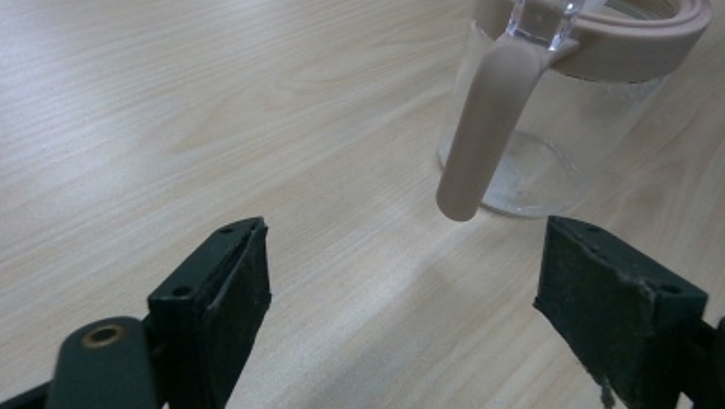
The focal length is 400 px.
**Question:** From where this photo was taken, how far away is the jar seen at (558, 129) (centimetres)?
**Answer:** 15.2 centimeters

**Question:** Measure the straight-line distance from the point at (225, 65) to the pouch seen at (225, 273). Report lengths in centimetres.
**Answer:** Pouch not visible

